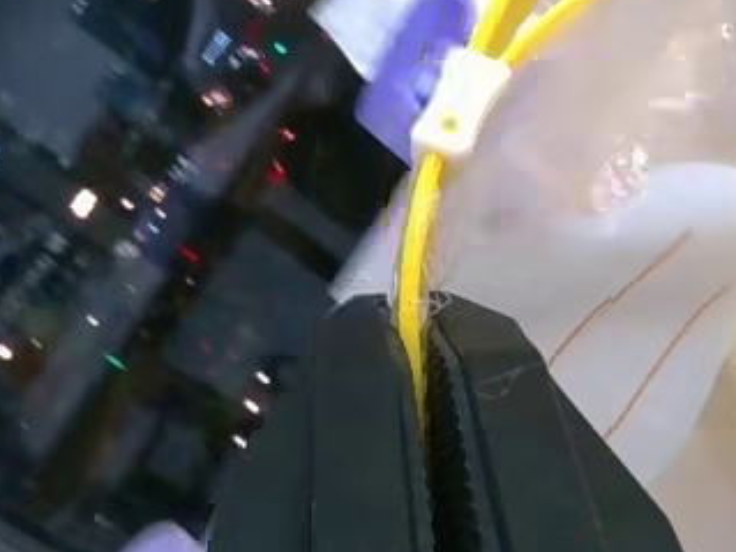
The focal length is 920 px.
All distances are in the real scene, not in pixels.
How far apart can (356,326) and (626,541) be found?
0.030 m

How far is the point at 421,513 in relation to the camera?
67 millimetres

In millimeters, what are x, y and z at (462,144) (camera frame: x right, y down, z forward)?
(9, -13, 91)

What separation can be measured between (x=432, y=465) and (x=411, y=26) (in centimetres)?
48.1

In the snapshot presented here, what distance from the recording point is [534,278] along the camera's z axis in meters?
0.121

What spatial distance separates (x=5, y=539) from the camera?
0.751 m

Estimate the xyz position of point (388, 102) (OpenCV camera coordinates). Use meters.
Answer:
(0.012, -0.101, 0.530)

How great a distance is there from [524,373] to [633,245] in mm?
50

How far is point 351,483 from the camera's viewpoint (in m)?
0.068

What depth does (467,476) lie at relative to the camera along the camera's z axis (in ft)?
0.232

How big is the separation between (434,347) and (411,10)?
19.05 inches

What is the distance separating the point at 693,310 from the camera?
12.5cm

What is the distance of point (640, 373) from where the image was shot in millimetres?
128

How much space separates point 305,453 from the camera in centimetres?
7.2

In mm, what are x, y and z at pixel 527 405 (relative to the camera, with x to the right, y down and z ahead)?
(13, 10, 75)

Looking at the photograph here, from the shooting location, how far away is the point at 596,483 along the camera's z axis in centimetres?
7.0
